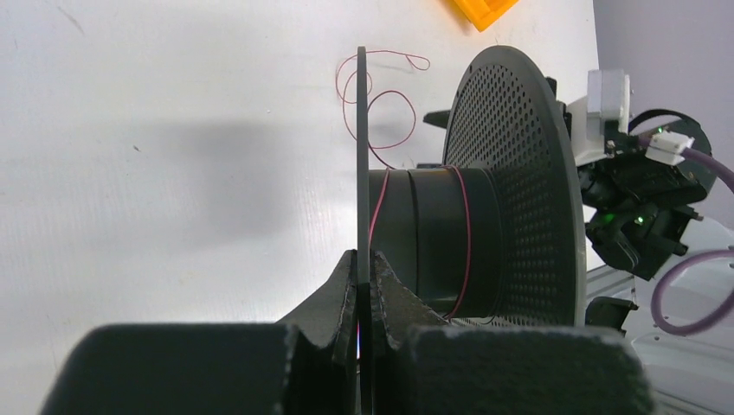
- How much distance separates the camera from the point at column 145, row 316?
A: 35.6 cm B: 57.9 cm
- A: 35.6 cm
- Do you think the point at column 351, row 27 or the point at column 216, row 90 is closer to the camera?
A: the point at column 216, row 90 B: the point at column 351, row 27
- A: the point at column 216, row 90
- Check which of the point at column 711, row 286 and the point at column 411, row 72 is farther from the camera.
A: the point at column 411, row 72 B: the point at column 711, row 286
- A: the point at column 411, row 72
